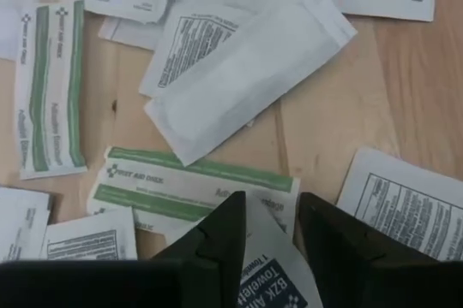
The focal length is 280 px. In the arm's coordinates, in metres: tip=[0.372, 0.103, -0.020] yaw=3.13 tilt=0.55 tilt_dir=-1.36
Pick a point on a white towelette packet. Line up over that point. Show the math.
White towelette packet: pixel (267, 274)
Where the gripper would land: (281, 201)
Error right in the image ≈ -0.005 m
Error up in the image ≈ -0.027 m
Image right, in the arm's axes = (cos(yaw), sin(yaw)) = (cos(3.13), sin(3.13)) = (-1.000, 0.012)
Image up, in the arm's axes = (-sin(yaw), cos(yaw)) = (-0.012, -1.000)
Move = error right · image right + error up · image up = -0.005 · (-1.000, 0.012) + (-0.027) · (-0.012, -1.000) = (0.005, 0.027) m
New position = tip + move = (0.372, 0.103) + (0.005, 0.027) = (0.377, 0.130) m
Length of the move = √(0.005² + 0.027²) = 0.027 m
Lined up already (within 0.02 m)? 0.027 ≥ 0.02, so no
